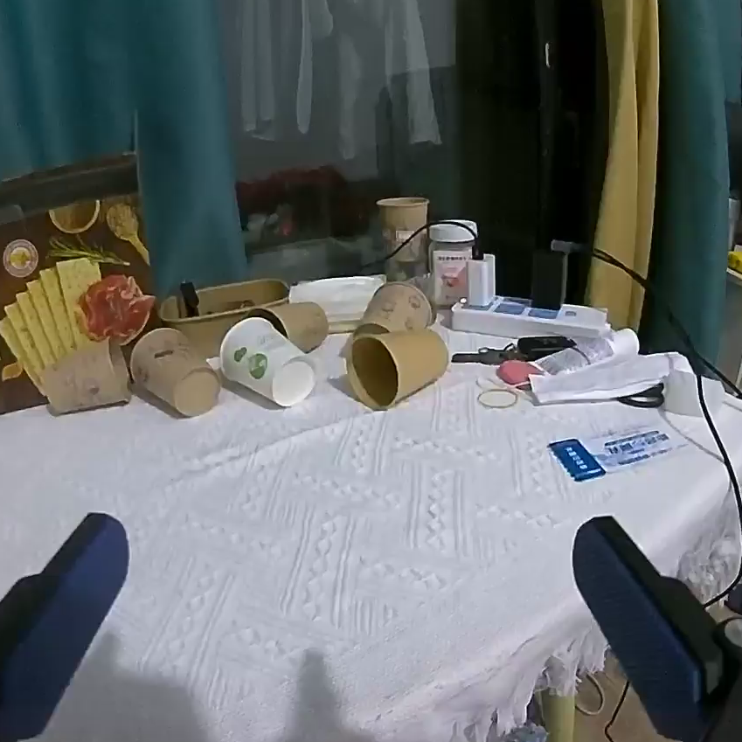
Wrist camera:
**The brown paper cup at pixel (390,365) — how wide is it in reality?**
About 60 mm.

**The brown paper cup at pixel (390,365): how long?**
About 100 mm.

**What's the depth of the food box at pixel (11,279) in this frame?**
About 498 mm.

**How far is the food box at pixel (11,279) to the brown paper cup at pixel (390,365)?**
About 418 mm.

